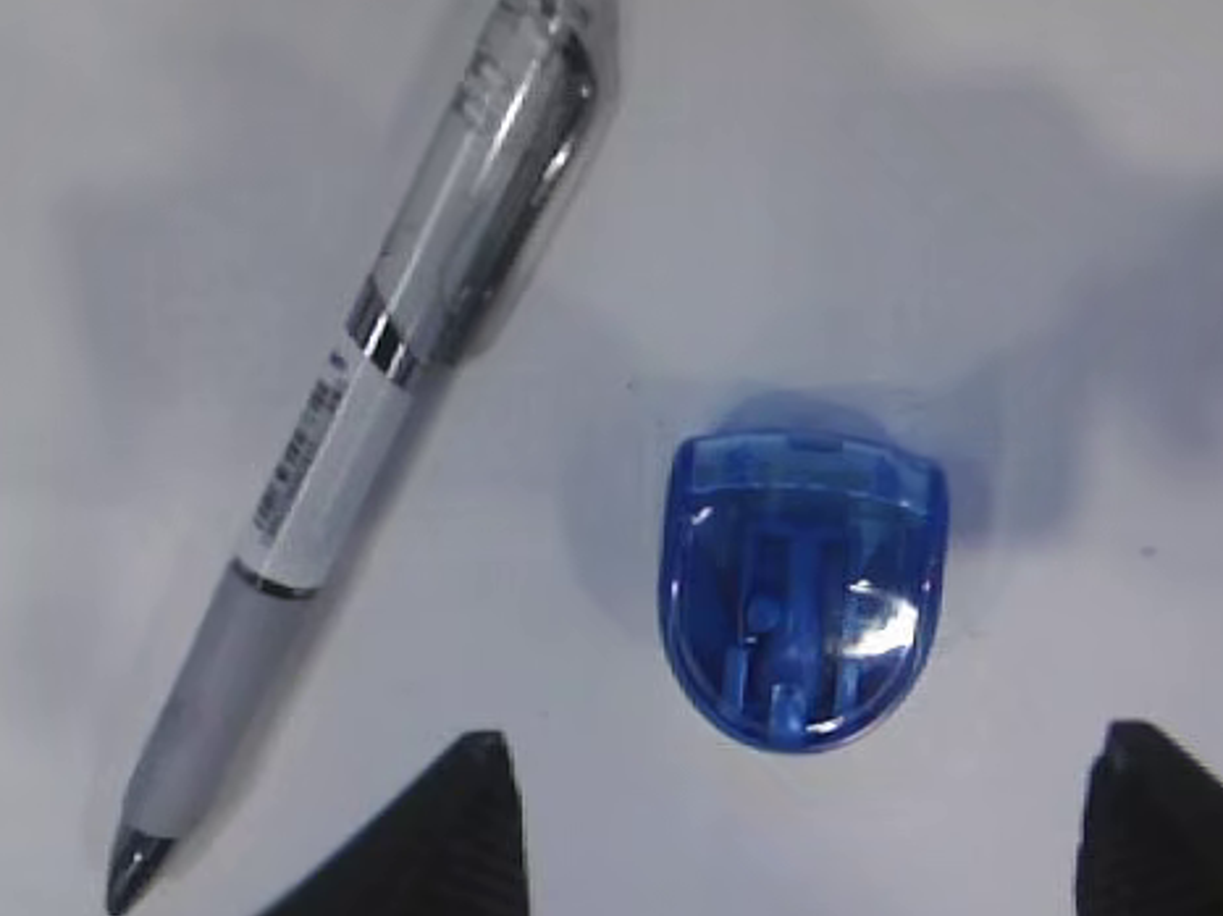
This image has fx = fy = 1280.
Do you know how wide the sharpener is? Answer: Roughly 3.6 centimetres.
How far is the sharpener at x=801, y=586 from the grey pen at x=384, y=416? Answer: Roughly 5.8 centimetres.
